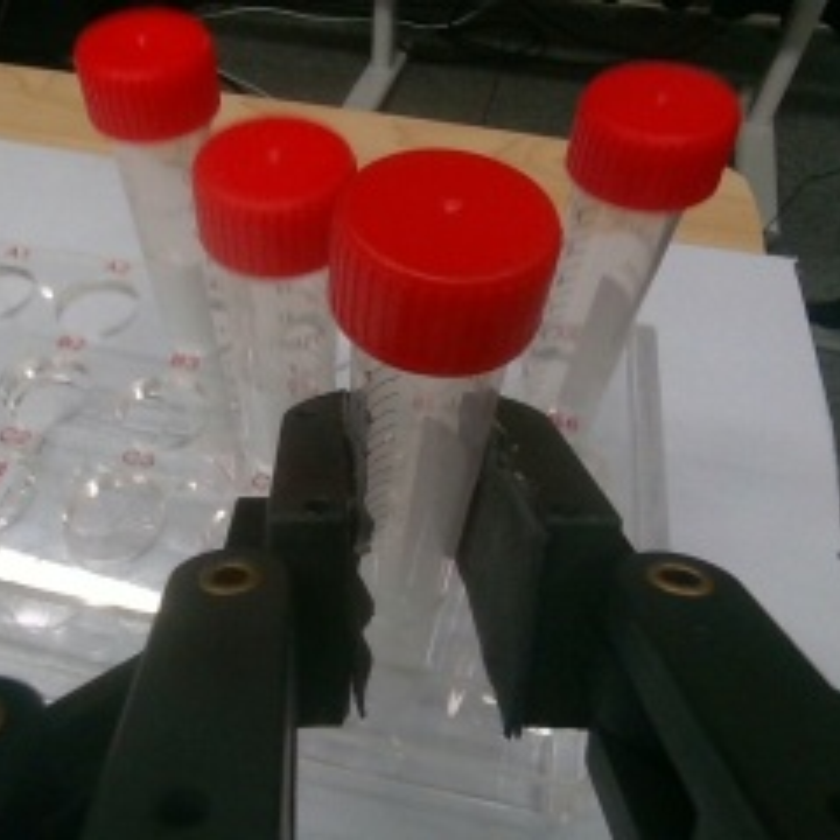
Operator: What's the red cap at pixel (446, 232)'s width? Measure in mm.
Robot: About 16 millimeters
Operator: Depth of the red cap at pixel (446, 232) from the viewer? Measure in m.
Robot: About 0.054 meters
